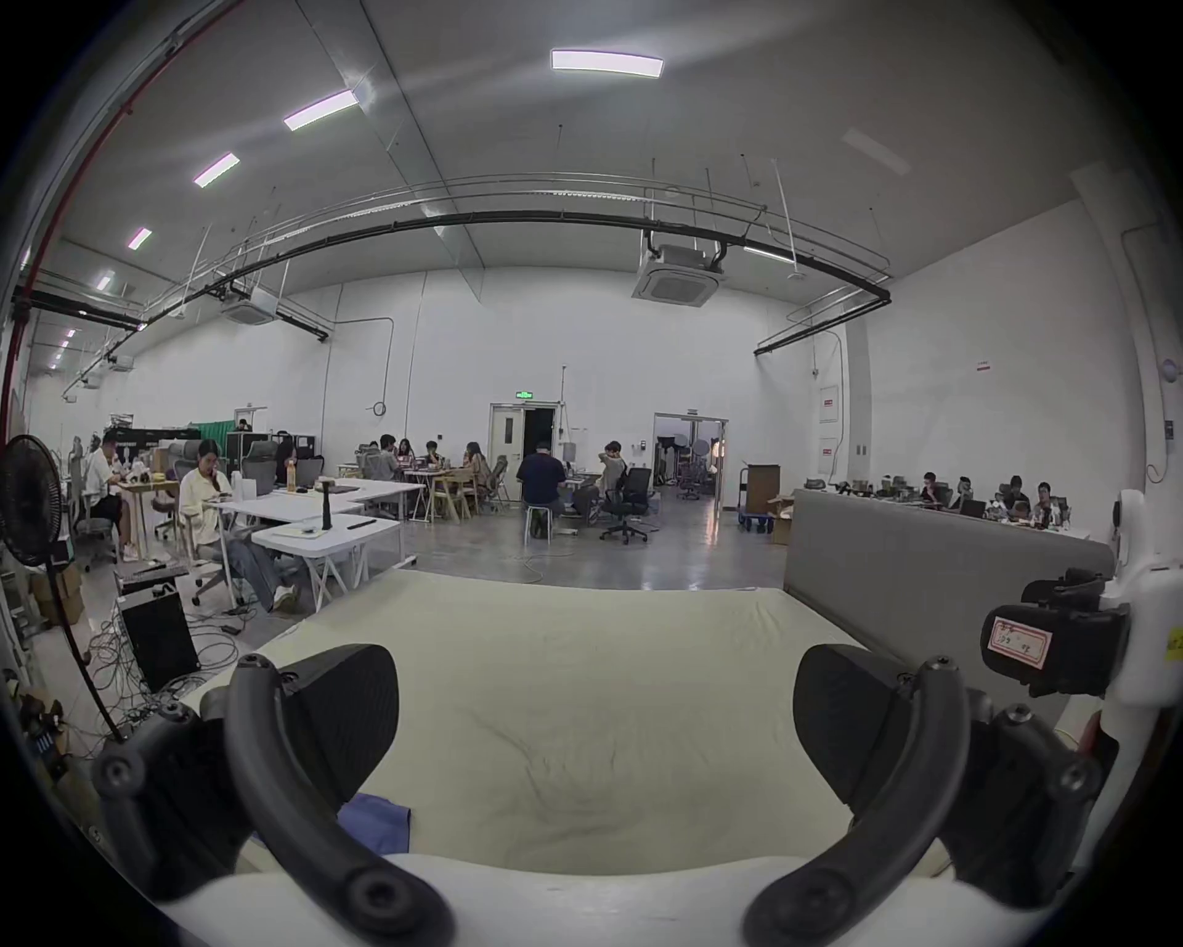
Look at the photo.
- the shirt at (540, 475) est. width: 0.56 m
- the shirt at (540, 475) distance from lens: 4.03 m
